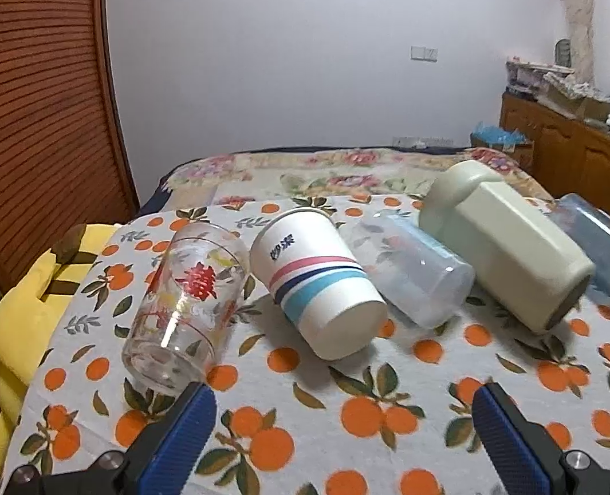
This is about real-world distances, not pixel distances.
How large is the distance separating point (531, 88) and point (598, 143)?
26.83 inches

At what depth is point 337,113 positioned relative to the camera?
2.041 metres

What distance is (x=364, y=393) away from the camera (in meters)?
0.191

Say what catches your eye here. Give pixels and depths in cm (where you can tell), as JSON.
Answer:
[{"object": "glass cup", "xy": [183, 305]}, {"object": "cloudy plastic cup", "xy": [409, 274], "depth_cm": 22.1}, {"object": "paper cup", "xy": [317, 288], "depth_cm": 19.7}]

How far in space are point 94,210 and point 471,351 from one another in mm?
1071

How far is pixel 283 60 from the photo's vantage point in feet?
6.054

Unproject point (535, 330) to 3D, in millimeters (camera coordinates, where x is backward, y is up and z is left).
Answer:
(-202, -55, -160)

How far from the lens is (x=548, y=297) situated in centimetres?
18.4

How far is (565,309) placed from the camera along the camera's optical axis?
0.203 m

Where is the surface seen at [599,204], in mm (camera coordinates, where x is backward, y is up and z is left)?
(-1212, 255, -1354)

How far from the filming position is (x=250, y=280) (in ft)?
0.942

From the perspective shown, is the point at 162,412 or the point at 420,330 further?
the point at 420,330

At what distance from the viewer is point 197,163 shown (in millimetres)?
1338

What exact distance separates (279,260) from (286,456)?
0.384 ft

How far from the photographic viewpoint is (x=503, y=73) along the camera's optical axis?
1.876 m

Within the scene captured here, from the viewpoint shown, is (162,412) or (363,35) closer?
(162,412)

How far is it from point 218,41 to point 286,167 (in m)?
1.133
